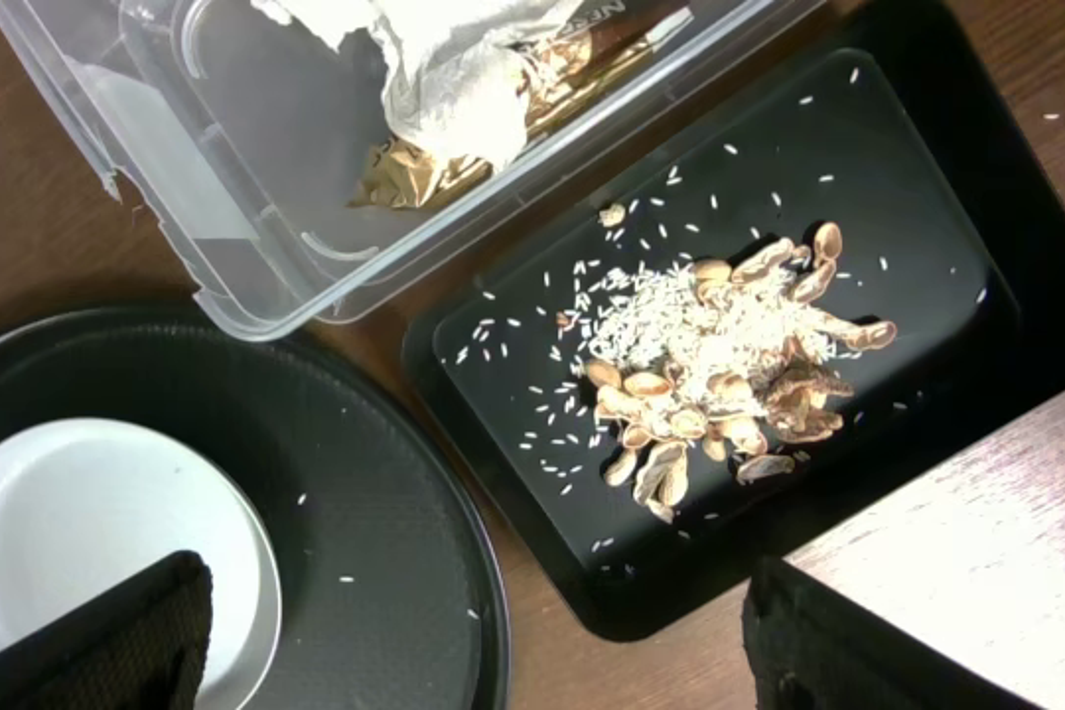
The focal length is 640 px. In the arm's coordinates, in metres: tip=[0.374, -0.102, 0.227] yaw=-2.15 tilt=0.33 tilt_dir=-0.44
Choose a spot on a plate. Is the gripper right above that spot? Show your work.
Plate: at (87, 496)
Where the gripper would land: (497, 374)
Offset right in the picture ≈ -0.219 m
Offset up in the picture ≈ -0.068 m
Picture right, in the arm's axes = (cos(yaw), sin(yaw)) = (cos(-2.15), sin(-2.15)) = (-0.547, -0.837)
Picture up, in the arm's axes = (-sin(yaw), cos(yaw)) = (0.837, -0.547)
Move = offset right * picture right + offset up * picture up = -0.219 * (-0.547, -0.837) + (-0.068) * (0.837, -0.547) = (0.063, 0.220) m
New position = tip + move = (0.374, -0.102) + (0.063, 0.220) = (0.437, 0.118) m
Length of the move = sqrt(0.063^2 + 0.220^2) = 0.229 m
Lined up (within 0.02 m)? 0.229 >= 0.02, so no
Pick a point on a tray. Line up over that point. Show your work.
Tray: at (927, 170)
Where the gripper would land: (497, 374)
Offset right in the picture ≈ 0.203 m
Offset up in the picture ≈ 0.101 m
Picture right, in the arm's axes = (cos(yaw), sin(yaw)) = (cos(-2.15), sin(-2.15)) = (-0.547, -0.837)
Picture up, in the arm's axes = (-sin(yaw), cos(yaw)) = (0.837, -0.547)
Move = offset right * picture right + offset up * picture up = 0.203 * (-0.547, -0.837) + 0.101 * (0.837, -0.547) = (-0.027, -0.225) m
New position = tip + move = (0.374, -0.102) + (-0.027, -0.225) = (0.347, -0.327) m
Length of the move = sqrt((-0.027)^2 + (-0.225)^2) = 0.227 m
Lined up before the move (within 0.02 m)? 0.227 >= 0.02, so no
